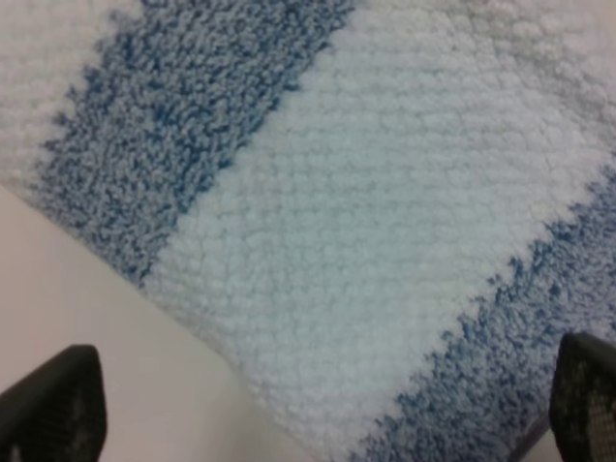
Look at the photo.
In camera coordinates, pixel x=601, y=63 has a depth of 0.18 m.
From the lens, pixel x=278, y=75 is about 0.18 m away.
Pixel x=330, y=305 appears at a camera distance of 0.19 m.
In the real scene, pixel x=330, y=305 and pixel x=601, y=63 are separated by 0.11 m, point to point.
